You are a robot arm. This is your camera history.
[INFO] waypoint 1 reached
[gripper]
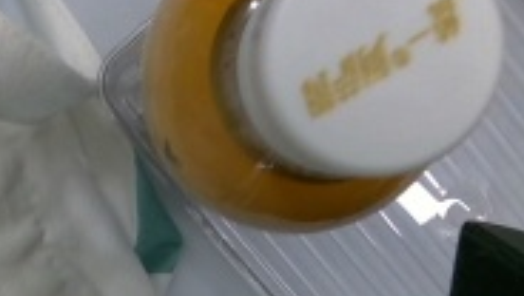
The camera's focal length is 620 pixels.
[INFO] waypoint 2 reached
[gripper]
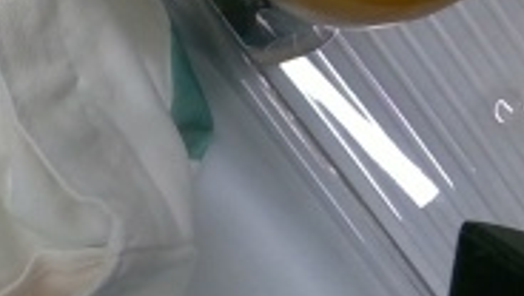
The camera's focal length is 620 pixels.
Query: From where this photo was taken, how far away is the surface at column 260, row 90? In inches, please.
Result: 10 in
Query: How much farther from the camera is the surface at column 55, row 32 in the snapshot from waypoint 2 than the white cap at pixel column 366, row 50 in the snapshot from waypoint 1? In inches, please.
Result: 3 in
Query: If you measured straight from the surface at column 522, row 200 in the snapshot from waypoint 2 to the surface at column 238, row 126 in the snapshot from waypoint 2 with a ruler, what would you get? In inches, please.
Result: 5 in
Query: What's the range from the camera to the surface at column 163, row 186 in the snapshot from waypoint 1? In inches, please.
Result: 10 in
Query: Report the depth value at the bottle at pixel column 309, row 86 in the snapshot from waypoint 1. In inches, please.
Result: 3 in
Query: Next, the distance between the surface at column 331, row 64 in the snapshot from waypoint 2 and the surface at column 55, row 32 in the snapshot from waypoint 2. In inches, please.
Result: 5 in
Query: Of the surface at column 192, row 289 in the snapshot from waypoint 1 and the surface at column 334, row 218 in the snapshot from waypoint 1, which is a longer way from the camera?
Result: the surface at column 192, row 289 in the snapshot from waypoint 1
